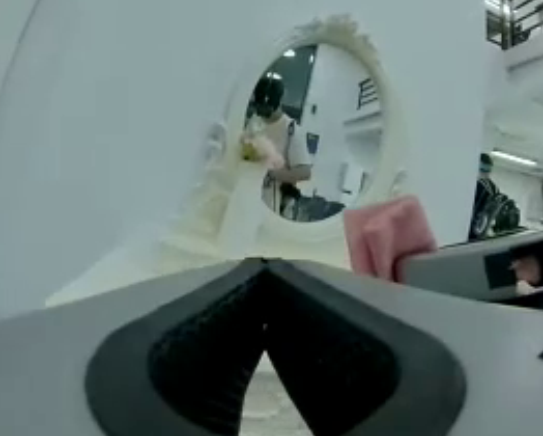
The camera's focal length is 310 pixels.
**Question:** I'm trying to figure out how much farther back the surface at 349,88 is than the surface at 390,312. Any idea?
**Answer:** by 86.1 centimetres

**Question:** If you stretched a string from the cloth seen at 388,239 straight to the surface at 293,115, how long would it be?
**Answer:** Around 80.9 centimetres, point to point.

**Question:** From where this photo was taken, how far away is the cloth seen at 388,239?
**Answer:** The camera is 20.3 centimetres from the cloth seen at 388,239.

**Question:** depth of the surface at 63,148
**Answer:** Approximately 83.2 centimetres.

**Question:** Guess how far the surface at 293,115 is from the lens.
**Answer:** It's 94.1 centimetres away.

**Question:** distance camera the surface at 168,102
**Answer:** Close to 85.3 centimetres.

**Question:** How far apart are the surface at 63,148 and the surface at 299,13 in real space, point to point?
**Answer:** I get 87.1 centimetres.

